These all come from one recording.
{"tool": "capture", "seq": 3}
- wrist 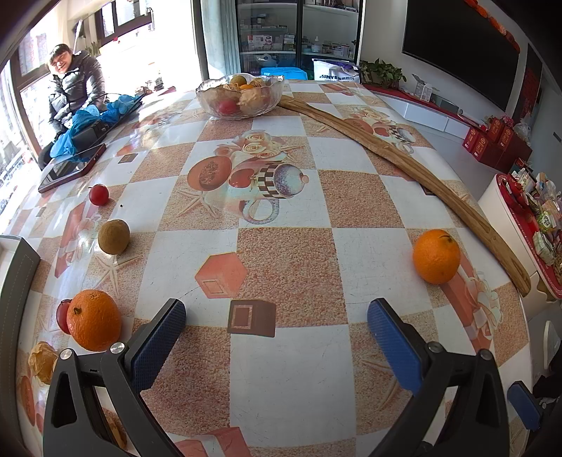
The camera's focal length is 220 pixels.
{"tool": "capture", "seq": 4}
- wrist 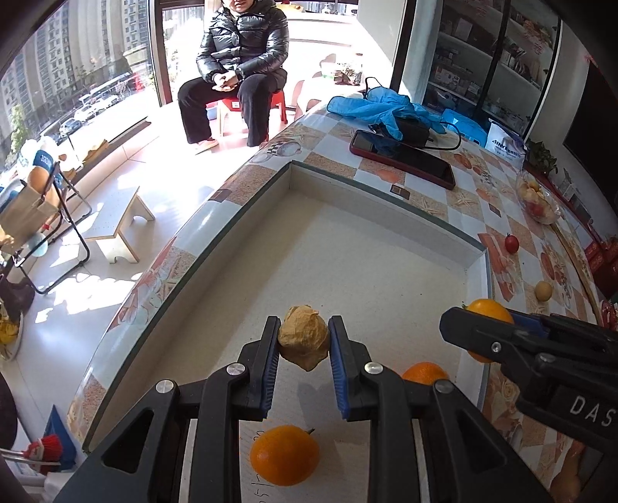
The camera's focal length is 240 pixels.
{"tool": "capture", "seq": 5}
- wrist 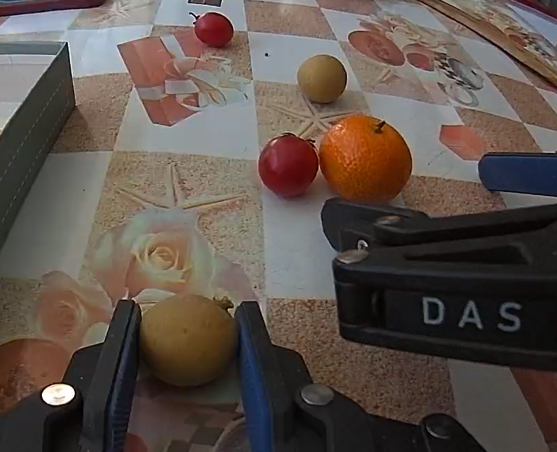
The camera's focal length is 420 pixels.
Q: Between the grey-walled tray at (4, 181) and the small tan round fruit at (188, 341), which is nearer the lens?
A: The small tan round fruit
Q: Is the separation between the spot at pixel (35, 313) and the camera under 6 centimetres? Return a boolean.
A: False
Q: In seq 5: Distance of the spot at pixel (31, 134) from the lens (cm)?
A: 14.1 centimetres
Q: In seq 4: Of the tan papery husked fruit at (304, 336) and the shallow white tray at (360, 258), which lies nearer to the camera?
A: The tan papery husked fruit
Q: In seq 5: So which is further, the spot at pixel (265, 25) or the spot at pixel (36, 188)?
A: The spot at pixel (265, 25)
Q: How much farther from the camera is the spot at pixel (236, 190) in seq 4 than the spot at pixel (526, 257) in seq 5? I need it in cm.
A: 14.8 centimetres
